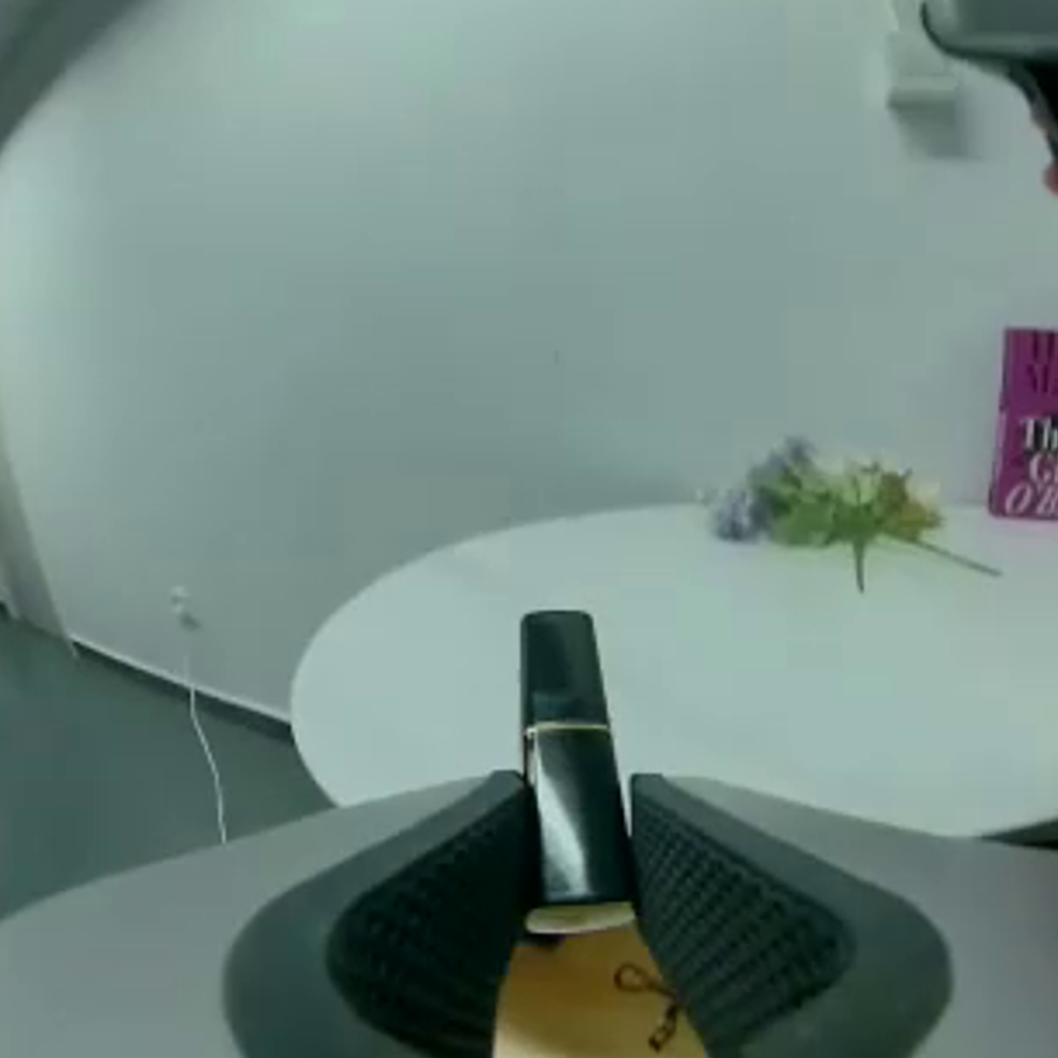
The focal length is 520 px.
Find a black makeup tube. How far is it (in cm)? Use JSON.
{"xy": [567, 771], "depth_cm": 11.1}
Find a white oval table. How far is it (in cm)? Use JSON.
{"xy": [844, 667], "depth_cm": 32.4}
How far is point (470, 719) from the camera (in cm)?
31.4
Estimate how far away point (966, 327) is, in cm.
54.5
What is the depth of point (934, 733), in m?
0.251
